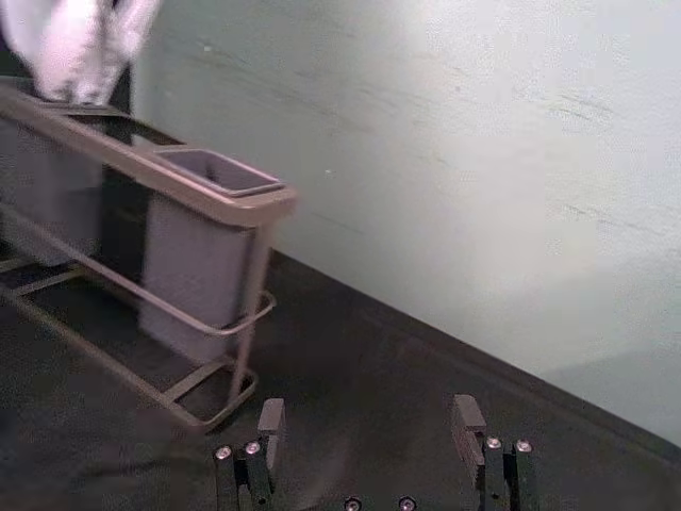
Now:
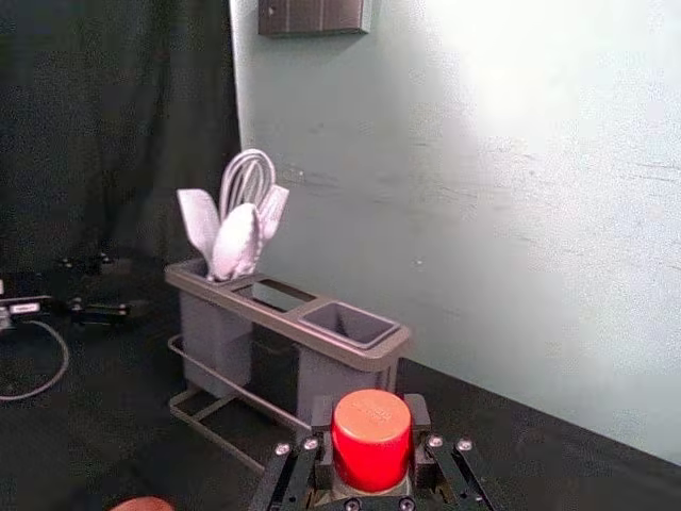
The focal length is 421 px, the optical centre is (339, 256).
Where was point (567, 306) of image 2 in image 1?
[466, 233]
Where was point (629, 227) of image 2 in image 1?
[538, 160]
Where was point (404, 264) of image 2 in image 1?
[312, 172]
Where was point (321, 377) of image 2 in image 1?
[176, 236]
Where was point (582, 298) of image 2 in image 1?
[481, 227]
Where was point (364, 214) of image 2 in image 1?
[275, 109]
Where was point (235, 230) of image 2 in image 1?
[69, 21]
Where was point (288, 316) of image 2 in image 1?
[138, 151]
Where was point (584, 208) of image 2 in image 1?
[501, 134]
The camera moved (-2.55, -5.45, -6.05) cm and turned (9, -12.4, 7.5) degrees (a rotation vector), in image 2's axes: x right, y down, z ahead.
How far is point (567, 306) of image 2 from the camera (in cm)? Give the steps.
In image 1: (466, 233)
Lens distortion: small
Corrected for the turn = (466, 233) rotated by (-9, 12.4, -7.5) degrees = (574, 276)
Shift in y = 276 − 306 = -30 px
Pixels from centre = 276 − 256 = 20 px
Depth = (focal length × move down − pixels from centre × move ahead) / shift = (421 × (-5.45) − 20 × (-6.05)) / (-30) = (-2294.45 − (-121)) / (-30) = -2173.45 / (-30) = 72.4 cm
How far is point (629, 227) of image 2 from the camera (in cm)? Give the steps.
In image 1: (538, 160)
Lens distortion: small
Corrected for the turn = (538, 160) rotated by (-9, 12.4, -7.5) degrees = (643, 186)
Shift in y = 186 − 227 = -41 px
Pixels from centre = 186 − 256 = -70 px
Depth = (focal length × move down − pixels from centre × move ahead) / shift = (421 × (-5.45) − (-70) × (-6.05)) / (-41) = (-2294.45 − 423.5) / (-41) = -2717.95 / (-41) = 66.3 cm
